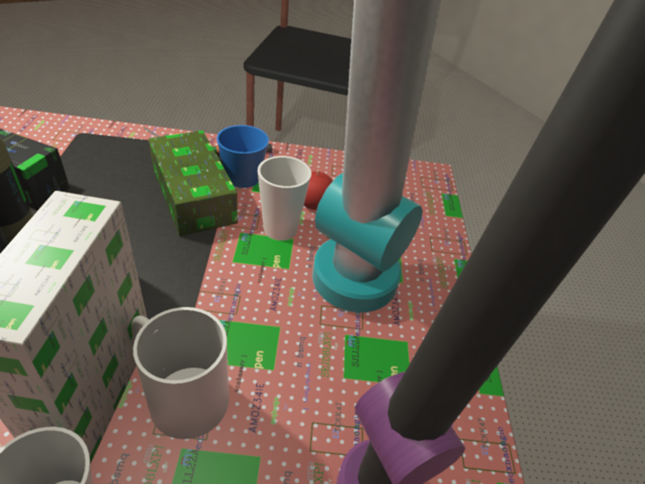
Input: Is the cup at (x=242, y=162) nearer to the point the photo was taken from than the mug at (x=182, y=357)?
Output: no
Input: Need the farther of the box at (x=193, y=182) and the spot at (x=139, y=167) from the camera.
Output: the spot at (x=139, y=167)
Input: From the camera's point of view, is the spot at (x=592, y=95) or the spot at (x=389, y=204) farther away?
Output: the spot at (x=389, y=204)
Input: Please tell me the depth of the spot at (x=255, y=131) as seen from the camera.
Output: 31.2 inches
Input: The spot at (x=142, y=310) — depth?
Output: 21.1 inches
Input: How far is the cup at (x=242, y=162) from the box at (x=193, y=182)?
Output: 3.5 inches
